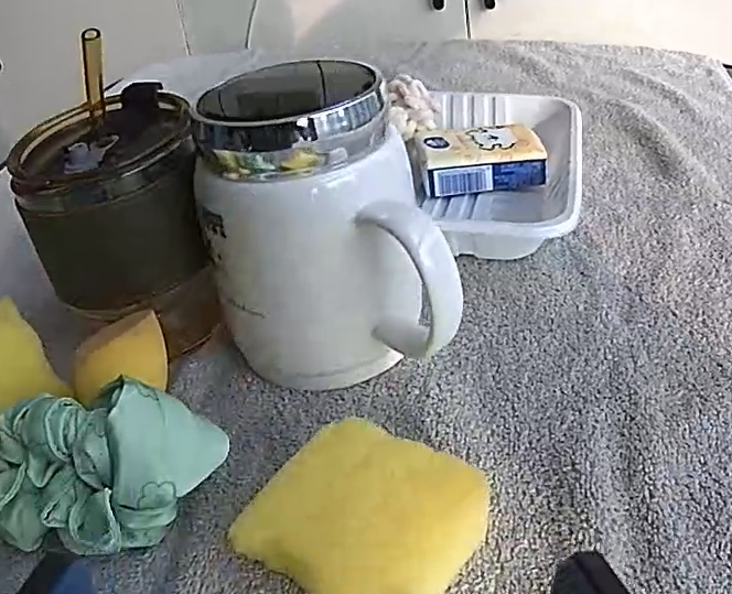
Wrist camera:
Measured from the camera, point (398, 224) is 23 centimeters away.
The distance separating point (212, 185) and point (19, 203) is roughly 9 centimeters.
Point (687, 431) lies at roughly 24 centimeters from the camera.
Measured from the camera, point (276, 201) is 23 centimeters away.
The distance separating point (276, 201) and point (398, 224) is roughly 4 centimeters.
